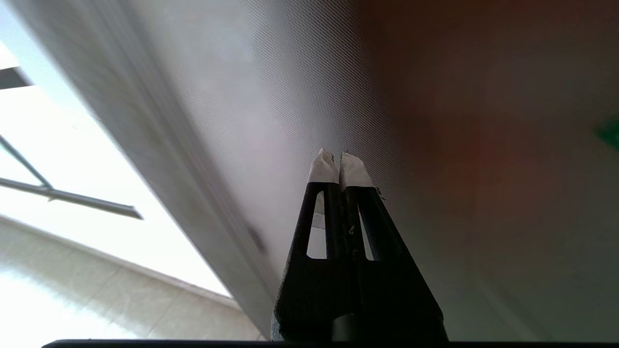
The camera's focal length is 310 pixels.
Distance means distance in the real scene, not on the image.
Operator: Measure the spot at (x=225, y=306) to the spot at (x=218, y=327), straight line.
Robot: about 10 centimetres
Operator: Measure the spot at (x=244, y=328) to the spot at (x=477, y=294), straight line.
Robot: about 129 centimetres
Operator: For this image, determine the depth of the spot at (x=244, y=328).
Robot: about 146 centimetres
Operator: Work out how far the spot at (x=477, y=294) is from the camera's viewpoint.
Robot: about 42 centimetres
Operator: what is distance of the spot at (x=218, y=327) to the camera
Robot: about 151 centimetres
